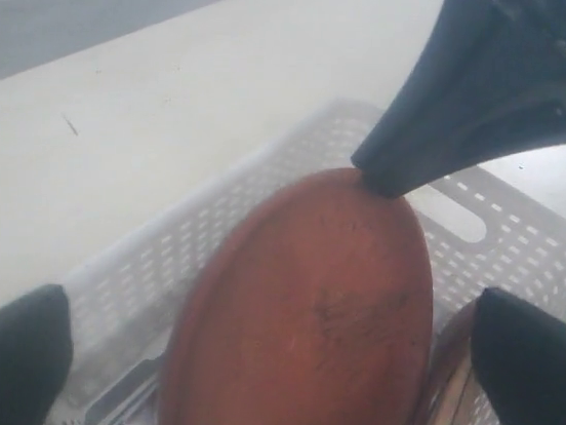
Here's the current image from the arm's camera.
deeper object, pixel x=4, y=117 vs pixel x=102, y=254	pixel x=4, y=117
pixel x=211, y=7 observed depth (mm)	519
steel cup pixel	No steel cup in this image.
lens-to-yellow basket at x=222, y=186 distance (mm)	Not in the image.
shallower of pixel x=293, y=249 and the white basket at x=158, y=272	pixel x=293, y=249
